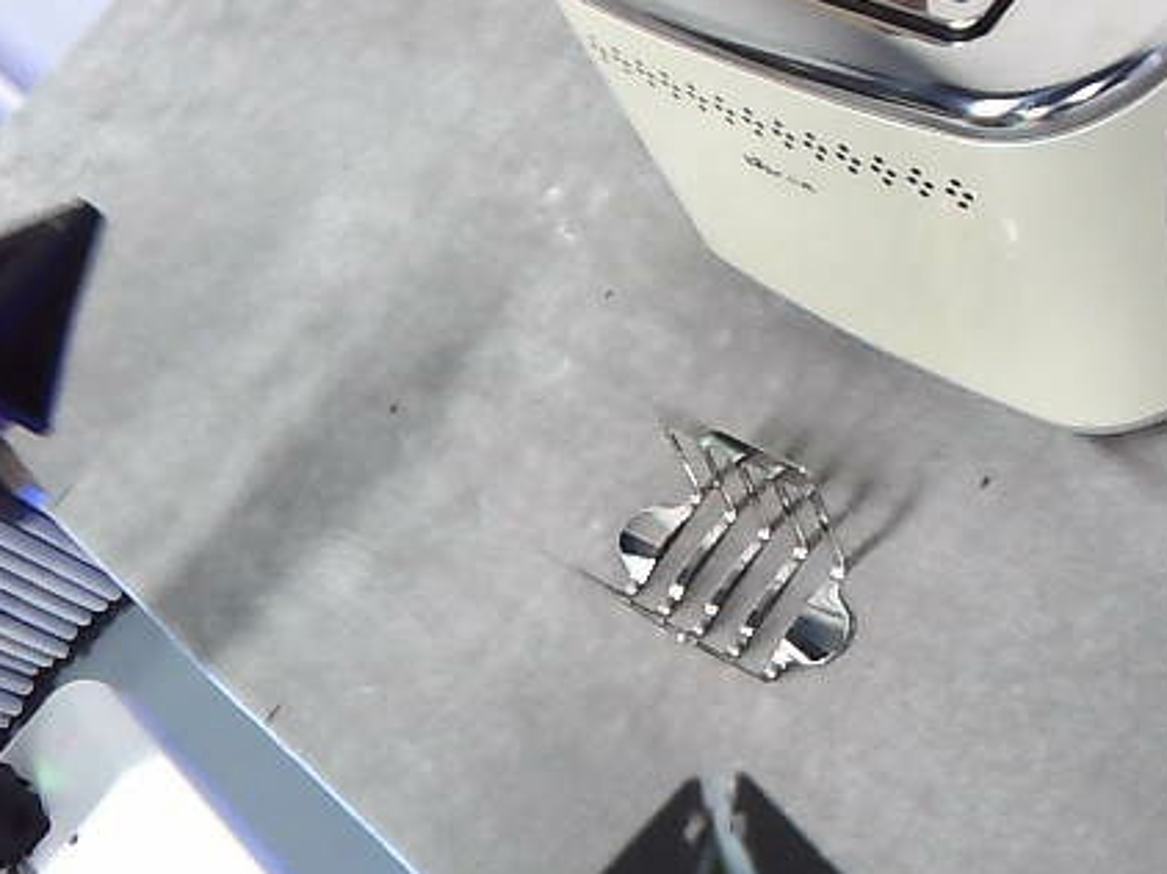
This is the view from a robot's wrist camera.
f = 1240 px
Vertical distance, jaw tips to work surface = 30.8 centimeters.
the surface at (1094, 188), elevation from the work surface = 14.8 centimeters.
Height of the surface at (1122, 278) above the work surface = 10.6 centimeters.
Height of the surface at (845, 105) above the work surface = 16.9 centimeters.
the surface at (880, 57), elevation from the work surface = 17.9 centimeters.
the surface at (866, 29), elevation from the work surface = 18.1 centimeters.
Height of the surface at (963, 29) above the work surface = 18.2 centimeters.
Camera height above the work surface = 42.4 centimeters.
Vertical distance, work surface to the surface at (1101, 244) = 12.5 centimeters.
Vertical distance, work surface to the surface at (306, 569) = 0.0 centimeters.
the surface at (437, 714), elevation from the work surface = 0.0 centimeters.
